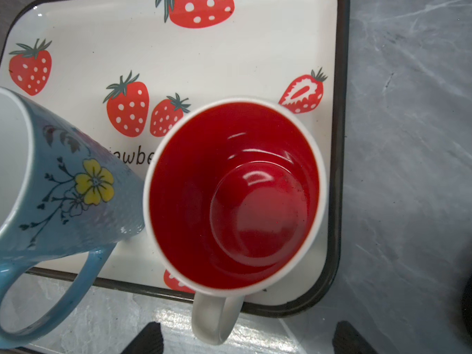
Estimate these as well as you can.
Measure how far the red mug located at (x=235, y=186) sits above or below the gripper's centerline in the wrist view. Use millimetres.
19 up
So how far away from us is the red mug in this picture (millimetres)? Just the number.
172
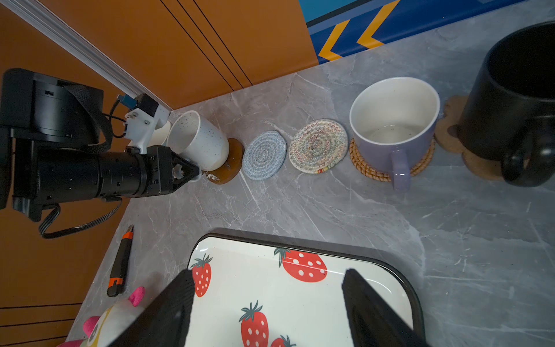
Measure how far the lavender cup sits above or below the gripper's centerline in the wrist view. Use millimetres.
31 up
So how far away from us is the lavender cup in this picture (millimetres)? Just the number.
267
